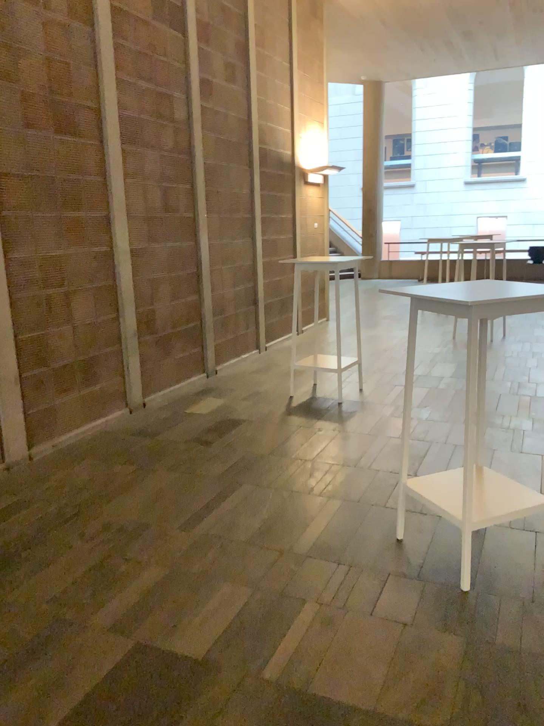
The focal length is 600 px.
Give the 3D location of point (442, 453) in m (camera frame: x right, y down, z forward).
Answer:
(1.05, 0.58, 3.77)

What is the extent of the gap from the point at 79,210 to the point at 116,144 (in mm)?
723

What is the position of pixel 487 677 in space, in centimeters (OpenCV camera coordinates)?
(70, 104, 198)

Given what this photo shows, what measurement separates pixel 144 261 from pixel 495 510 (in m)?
3.44

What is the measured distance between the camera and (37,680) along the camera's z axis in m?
2.03

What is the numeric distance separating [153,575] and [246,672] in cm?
72

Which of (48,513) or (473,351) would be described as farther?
(48,513)

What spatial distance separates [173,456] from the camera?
3941mm

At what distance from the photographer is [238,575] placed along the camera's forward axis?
2.60m

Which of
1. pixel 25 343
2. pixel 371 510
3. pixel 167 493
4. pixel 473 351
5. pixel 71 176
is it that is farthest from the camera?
pixel 71 176

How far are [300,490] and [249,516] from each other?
40 cm

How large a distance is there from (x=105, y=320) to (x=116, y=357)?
1.02 feet

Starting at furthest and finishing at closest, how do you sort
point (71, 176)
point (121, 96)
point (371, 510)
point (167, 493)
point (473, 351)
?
point (121, 96) → point (71, 176) → point (167, 493) → point (371, 510) → point (473, 351)

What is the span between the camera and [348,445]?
4.09 metres

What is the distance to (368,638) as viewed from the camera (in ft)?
7.17

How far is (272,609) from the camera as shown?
2.36 metres

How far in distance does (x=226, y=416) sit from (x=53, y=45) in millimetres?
2799

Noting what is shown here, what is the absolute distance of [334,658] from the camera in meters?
2.09

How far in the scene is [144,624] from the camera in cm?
229

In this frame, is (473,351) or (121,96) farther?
(121,96)

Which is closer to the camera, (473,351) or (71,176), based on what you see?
(473,351)

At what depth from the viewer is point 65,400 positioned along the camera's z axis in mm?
4223

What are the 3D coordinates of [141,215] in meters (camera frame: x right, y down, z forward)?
(-1.07, -1.18, 4.92)
